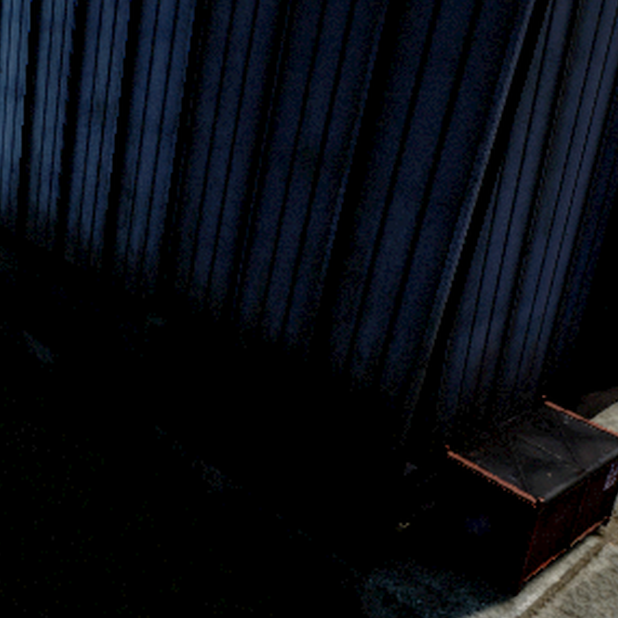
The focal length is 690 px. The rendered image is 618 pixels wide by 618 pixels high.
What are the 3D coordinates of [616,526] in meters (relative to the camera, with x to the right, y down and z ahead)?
(3.70, 2.65, 8.09)

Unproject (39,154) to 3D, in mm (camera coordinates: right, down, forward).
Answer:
(-4473, -2448, 11855)

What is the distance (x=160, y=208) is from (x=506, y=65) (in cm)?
508

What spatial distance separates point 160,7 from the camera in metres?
9.46

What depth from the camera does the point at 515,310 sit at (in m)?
8.34

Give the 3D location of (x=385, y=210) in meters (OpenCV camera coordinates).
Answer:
(0.74, -0.90, 6.99)

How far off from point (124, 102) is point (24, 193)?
3.39 m

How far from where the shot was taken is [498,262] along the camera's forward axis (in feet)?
25.2

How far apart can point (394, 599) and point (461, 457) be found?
1.65 metres

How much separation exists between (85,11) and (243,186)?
4429mm

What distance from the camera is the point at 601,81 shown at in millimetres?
8005

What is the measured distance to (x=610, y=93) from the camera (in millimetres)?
8249

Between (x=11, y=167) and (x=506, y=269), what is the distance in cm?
905

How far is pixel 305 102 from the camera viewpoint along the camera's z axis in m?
7.72

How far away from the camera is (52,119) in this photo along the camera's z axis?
1151 cm

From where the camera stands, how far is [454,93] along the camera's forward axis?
6488mm

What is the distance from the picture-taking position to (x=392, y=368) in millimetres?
6909
